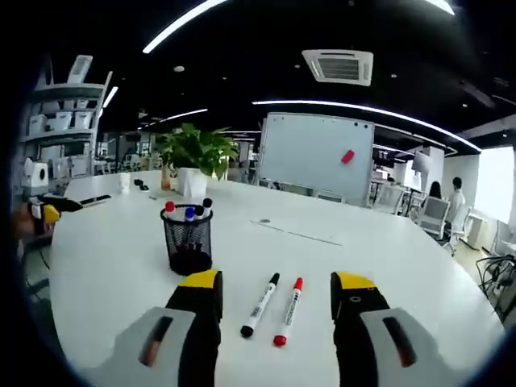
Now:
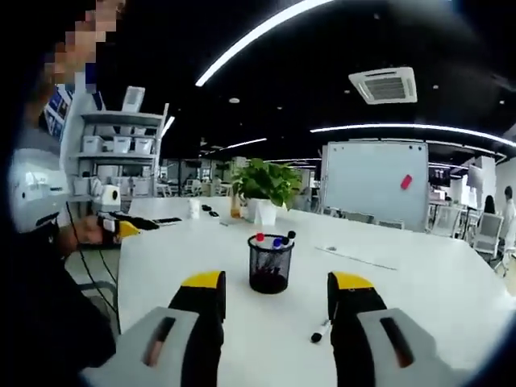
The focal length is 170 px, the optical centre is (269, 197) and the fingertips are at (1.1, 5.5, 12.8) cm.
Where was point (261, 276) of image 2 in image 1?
[182, 254]
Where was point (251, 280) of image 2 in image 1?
[170, 259]
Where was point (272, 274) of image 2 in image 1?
[194, 251]
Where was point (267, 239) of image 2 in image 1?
[179, 210]
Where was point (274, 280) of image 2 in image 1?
[197, 259]
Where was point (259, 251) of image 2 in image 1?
[171, 224]
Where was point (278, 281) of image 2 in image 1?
[202, 259]
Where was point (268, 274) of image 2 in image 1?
[189, 251]
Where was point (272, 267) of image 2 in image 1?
[192, 243]
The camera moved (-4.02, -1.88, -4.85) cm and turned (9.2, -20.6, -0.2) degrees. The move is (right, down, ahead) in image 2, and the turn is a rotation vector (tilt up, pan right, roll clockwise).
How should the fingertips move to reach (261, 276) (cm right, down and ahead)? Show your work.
In image 1: (182, 254)
Lens distortion: too large to triangulate
Estimated depth ≈ 28.9 cm
Right of the camera ≈ -1.5 cm
Down from the camera ≈ 14.7 cm
From the fingertips = (right, down, depth) − fingertips = (-1.5, 14.7, 28.9) − (1.1, 5.5, 12.8) = (-2.6, 9.2, 16.1) cm
If I closed now, would that point be between the fingertips? no
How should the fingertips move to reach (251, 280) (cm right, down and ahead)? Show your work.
In image 1: (170, 259)
Lens distortion: too large to triangulate
Estimated depth ≈ 30.8 cm
Right of the camera ≈ -3.8 cm
Down from the camera ≈ 16.5 cm
From the fingertips = (right, down, depth) − fingertips = (-3.8, 16.5, 30.8) − (1.1, 5.5, 12.8) = (-4.9, 11.0, 18.0) cm
If I closed now, would that point be between the fingertips? no
